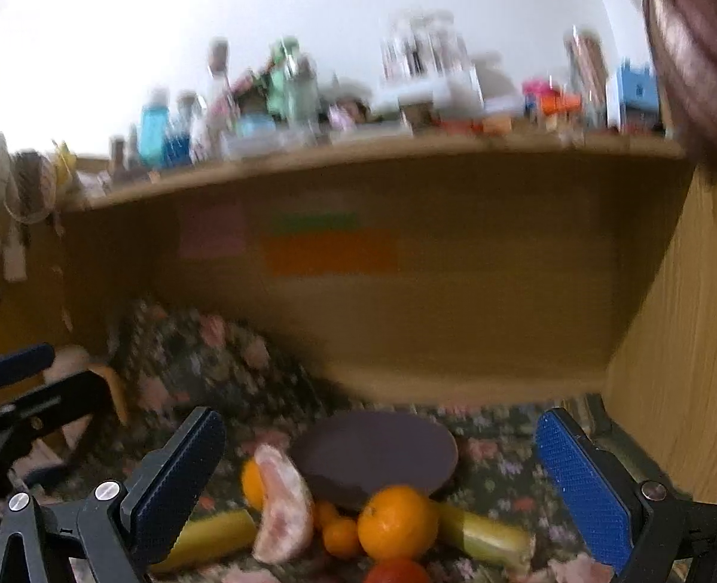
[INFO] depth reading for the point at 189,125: 375 mm
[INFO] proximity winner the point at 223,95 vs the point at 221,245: The point at 223,95
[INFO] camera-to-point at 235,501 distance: 326 mm
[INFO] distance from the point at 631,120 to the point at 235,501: 560 mm
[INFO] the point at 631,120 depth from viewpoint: 260 mm
